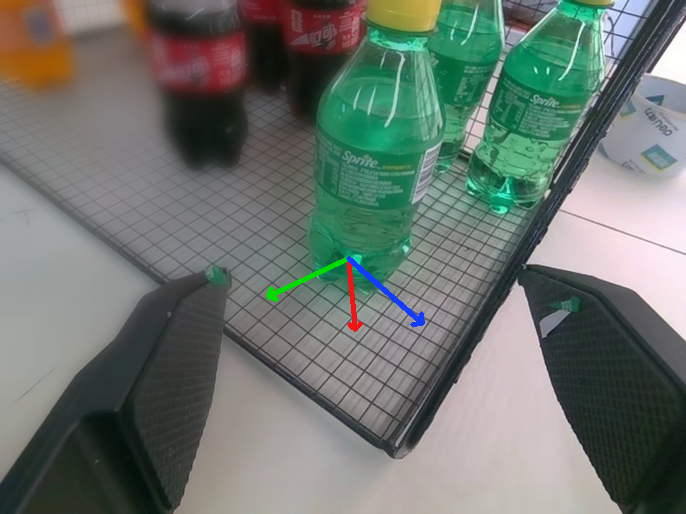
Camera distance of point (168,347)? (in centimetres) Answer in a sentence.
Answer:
Point (168,347) sits about 7 cm away.
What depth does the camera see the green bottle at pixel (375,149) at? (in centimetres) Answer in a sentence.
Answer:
That's 19 cm.
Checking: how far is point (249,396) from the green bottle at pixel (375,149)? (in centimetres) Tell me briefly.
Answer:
Somewhere around 14 cm.
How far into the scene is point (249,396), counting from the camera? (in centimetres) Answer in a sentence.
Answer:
I'd estimate 22 cm.
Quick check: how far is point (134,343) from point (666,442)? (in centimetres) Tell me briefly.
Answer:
Somewhere around 8 cm.
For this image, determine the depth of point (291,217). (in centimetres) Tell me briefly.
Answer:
Depth: 32 cm.
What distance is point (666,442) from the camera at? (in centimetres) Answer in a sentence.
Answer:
It's 6 cm away.
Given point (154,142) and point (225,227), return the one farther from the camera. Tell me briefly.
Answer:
Looks like point (154,142).
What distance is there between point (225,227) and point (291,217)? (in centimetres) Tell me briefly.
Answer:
Around 5 cm, point to point.
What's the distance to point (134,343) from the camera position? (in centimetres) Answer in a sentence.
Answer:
I'd say 7 cm.
